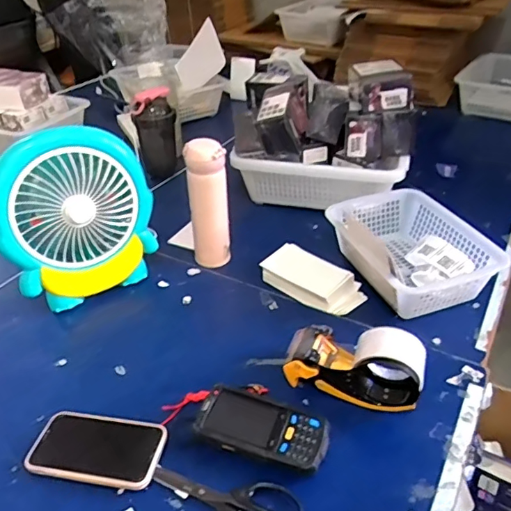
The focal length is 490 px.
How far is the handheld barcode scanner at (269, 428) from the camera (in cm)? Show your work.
Edges: (200, 407), (326, 454)
True span across the view ≈ 15.6 cm
Span in pixels = √((326 − 200)² + (454 − 407)²) = 134 px
Depth = focal length × true span / span in pixels = 490 × 15.6 / 134 = 57.0 cm
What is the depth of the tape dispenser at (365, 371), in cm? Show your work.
Edges: (285, 359), (425, 373)
True span across the view ≈ 17.6 cm
Span in pixels = √((425 − 285)² + (373 − 359)²) = 141 px
Depth = focal length × true span / span in pixels = 490 × 17.6 / 141 = 61.2 cm
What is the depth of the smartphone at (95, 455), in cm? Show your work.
Edges: (37, 437), (160, 459)
True span across the view ≈ 14.5 cm
Span in pixels = √((160 − 37)² + (459 − 437)²) = 125 px
Depth = focal length × true span / span in pixels = 490 × 14.5 / 125 = 56.8 cm
